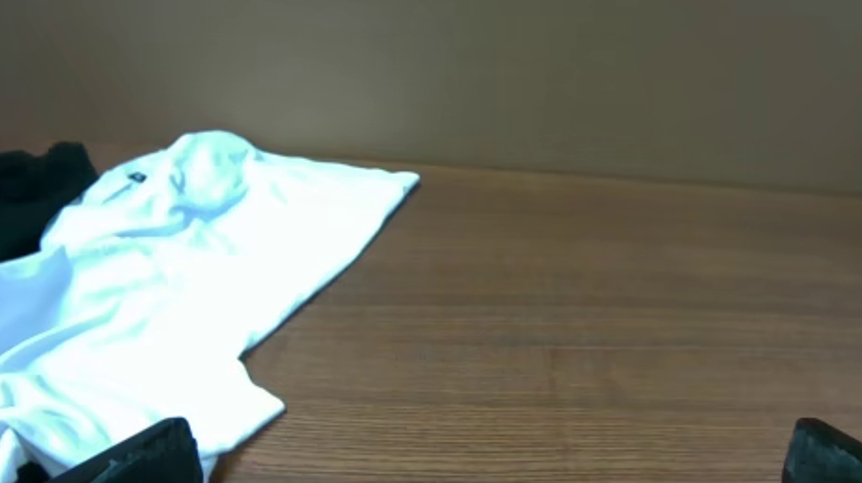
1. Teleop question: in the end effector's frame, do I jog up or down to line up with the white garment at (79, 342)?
It's down in the gripper's frame.
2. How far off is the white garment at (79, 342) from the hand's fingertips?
I'd put it at 13.2 in.
